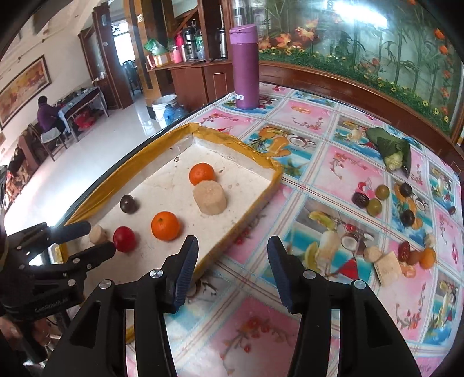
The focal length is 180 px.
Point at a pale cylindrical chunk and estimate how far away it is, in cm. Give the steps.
Pixel: (208, 192)
Edges: (202, 181), (217, 214)
Size in pixels = √((217 - 202)² + (214 - 181)²) = 36 px
Real size ≈ 4.4 cm
Distance from the camera = focal length × real size / size in pixels = 180 × 4.4 / 36 = 22.0 cm
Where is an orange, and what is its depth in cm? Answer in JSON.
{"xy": [165, 223], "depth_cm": 18.8}
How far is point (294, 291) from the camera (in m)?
0.068
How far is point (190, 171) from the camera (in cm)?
24.1
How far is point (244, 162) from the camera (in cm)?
26.1
